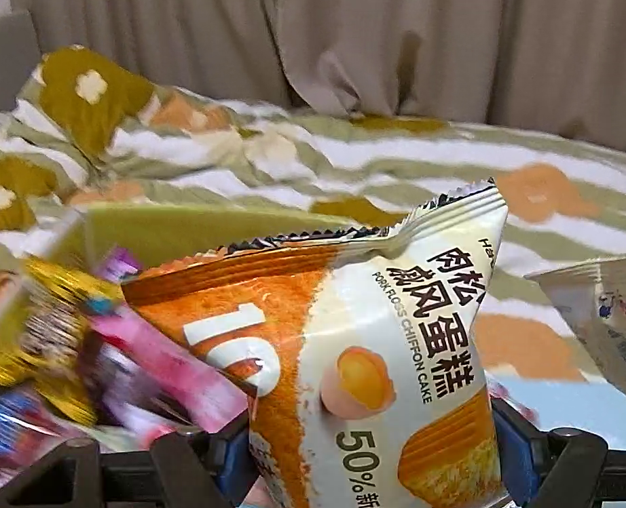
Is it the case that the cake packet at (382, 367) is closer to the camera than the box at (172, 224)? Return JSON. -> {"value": true}
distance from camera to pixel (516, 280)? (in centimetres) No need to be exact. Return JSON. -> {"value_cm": 80}
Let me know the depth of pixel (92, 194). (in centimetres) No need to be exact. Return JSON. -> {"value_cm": 106}
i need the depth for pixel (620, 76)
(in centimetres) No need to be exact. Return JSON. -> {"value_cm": 118}
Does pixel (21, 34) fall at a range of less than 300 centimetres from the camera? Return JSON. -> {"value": true}
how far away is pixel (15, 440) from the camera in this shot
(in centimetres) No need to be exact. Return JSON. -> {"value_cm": 22}
